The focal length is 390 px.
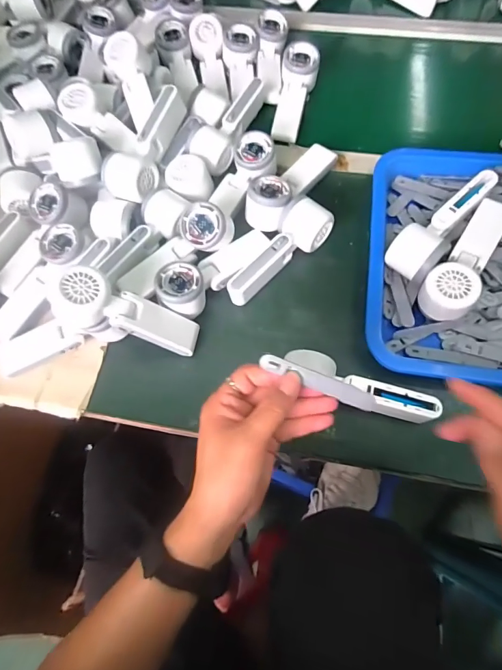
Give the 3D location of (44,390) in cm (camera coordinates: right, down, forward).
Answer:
(-25.4, 6.7, 47.8)

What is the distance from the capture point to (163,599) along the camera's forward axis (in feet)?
1.067

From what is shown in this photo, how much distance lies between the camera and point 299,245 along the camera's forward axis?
49.4cm

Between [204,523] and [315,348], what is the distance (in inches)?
9.60

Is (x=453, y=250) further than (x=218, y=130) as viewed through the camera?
No

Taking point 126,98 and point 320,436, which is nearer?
point 320,436

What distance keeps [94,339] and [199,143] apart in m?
0.307

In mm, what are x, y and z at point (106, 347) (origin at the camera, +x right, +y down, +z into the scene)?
(-182, 15, 489)

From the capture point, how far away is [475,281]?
416mm

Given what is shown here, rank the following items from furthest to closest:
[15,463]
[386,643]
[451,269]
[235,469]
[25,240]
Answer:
1. [15,463]
2. [25,240]
3. [451,269]
4. [386,643]
5. [235,469]

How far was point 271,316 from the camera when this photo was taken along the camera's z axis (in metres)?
0.483

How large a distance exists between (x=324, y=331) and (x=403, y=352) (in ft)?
0.311

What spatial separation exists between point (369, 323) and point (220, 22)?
0.590 m

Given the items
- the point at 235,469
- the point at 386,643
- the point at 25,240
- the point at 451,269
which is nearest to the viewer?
the point at 235,469

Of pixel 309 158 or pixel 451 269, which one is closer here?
pixel 451 269

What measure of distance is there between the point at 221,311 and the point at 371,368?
0.646ft

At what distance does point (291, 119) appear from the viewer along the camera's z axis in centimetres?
59.1

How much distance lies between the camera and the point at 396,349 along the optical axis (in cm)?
45.9

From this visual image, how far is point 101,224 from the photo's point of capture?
0.508m

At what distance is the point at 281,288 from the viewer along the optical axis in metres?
0.499

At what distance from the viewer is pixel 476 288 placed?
1.360 feet

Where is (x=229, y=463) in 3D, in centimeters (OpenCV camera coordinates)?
(-1.6, 9.4, 28.9)

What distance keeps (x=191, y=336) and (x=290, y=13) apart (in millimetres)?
700
